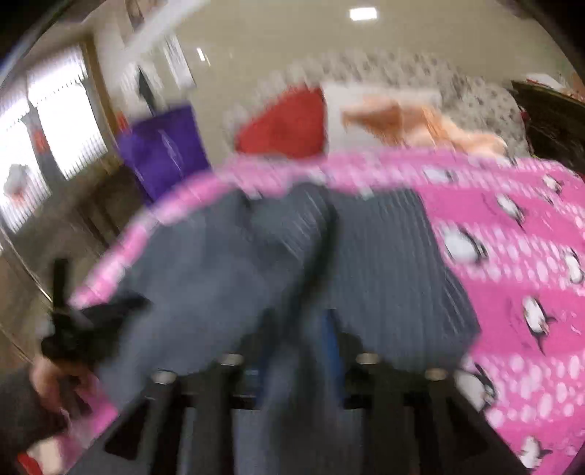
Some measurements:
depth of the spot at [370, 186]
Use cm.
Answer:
28.5
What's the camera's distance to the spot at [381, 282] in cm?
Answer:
16.9
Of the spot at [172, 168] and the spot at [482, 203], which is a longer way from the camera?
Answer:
spot at [172, 168]
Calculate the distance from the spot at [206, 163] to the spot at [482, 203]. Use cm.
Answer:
74.0
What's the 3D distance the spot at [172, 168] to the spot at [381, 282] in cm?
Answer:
70.6
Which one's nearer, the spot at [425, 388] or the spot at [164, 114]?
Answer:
spot at [425, 388]
